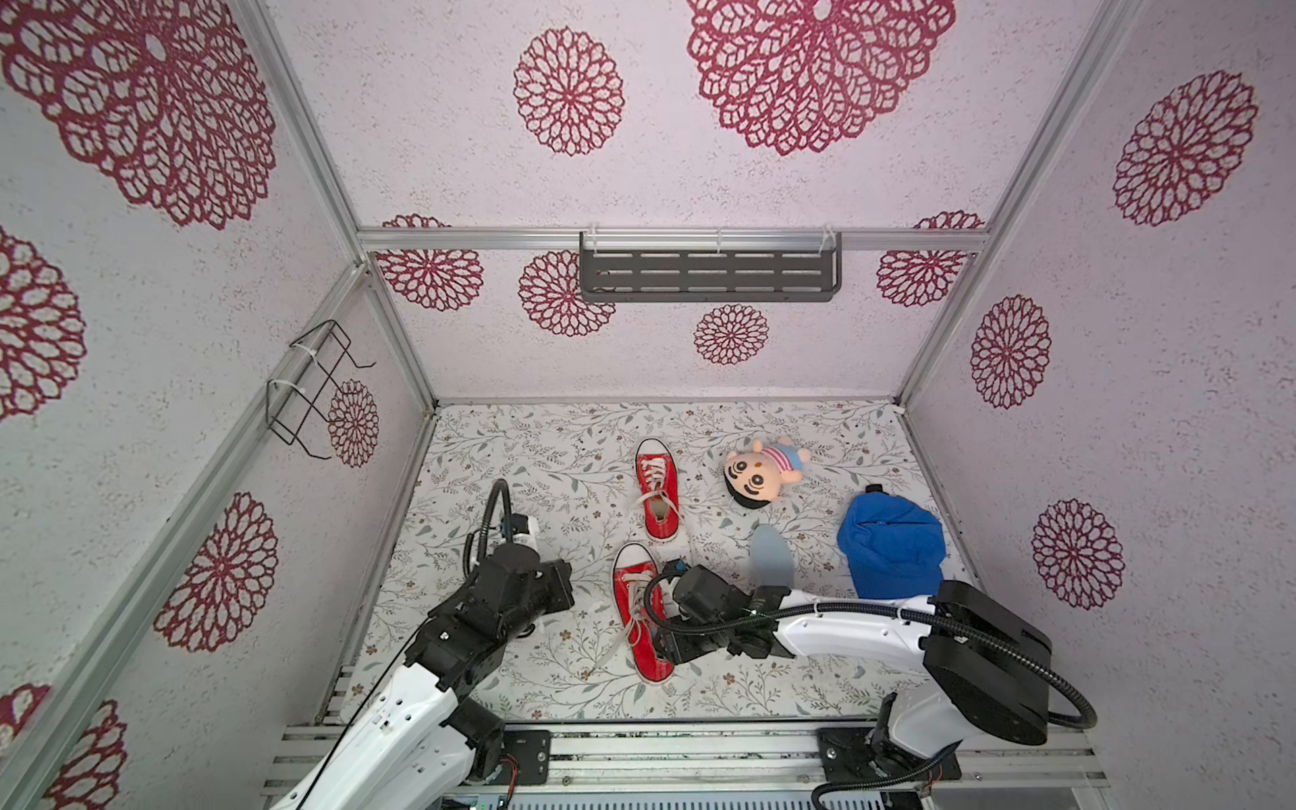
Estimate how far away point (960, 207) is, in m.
0.929
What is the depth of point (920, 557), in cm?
94.0
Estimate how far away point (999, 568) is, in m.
0.964
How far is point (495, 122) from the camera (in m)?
0.808
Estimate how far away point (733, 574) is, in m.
0.948
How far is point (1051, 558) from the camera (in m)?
0.840
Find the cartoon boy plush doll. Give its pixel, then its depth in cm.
(754, 476), 98.7 cm
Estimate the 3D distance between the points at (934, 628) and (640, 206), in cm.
80.8
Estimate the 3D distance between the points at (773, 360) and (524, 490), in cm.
65.7
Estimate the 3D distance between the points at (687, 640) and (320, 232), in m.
0.913
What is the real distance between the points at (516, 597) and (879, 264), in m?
0.931
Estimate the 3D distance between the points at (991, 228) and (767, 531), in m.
0.704
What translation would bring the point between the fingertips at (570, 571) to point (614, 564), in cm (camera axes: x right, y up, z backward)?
6.3, -1.9, -12.9
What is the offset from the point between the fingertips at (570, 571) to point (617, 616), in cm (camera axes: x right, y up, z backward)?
7.1, -10.0, -8.5
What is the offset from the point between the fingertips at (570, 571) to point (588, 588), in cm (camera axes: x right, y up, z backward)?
1.3, -6.6, -13.7
